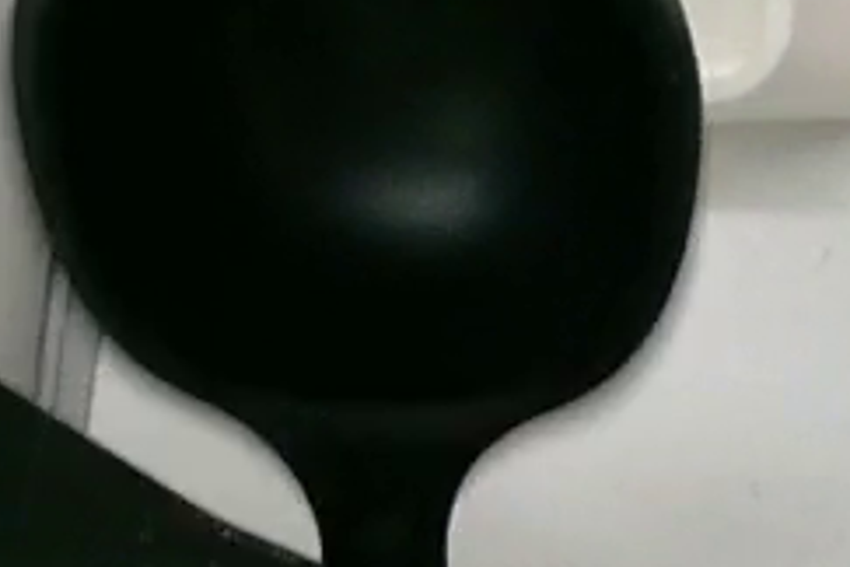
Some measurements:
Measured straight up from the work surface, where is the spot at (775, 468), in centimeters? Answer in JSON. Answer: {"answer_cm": 0.0}
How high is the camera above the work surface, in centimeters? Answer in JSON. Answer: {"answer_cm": 34.5}
